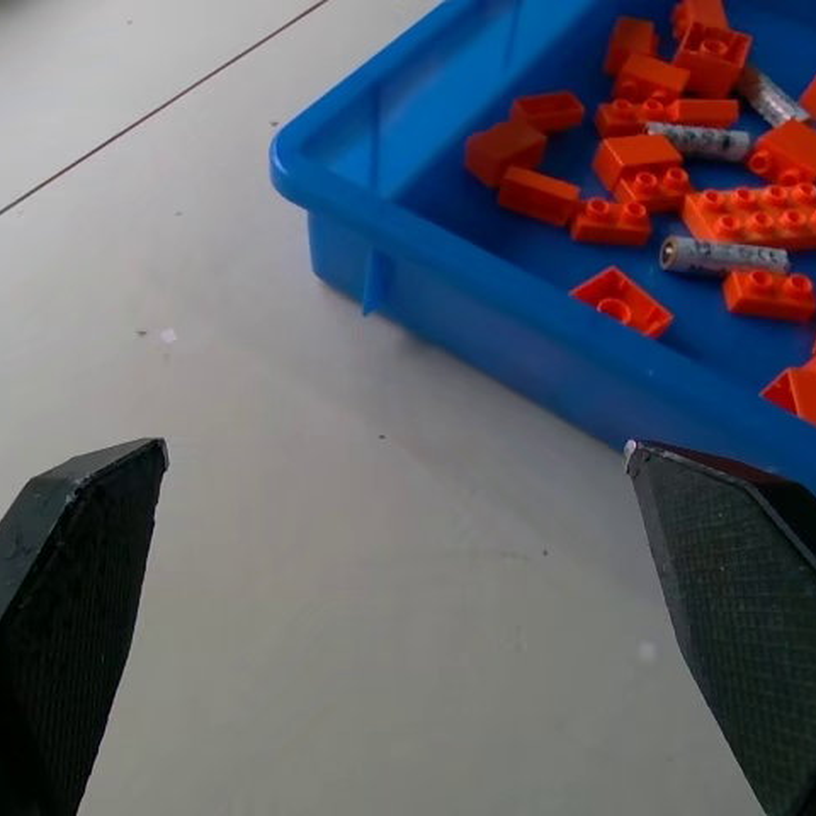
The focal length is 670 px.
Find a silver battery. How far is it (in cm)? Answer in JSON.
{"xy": [685, 255], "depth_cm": 25.6}
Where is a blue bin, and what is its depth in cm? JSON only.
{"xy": [410, 237], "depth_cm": 19.4}
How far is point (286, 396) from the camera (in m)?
0.234
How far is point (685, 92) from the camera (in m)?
0.320
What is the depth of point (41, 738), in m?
0.062
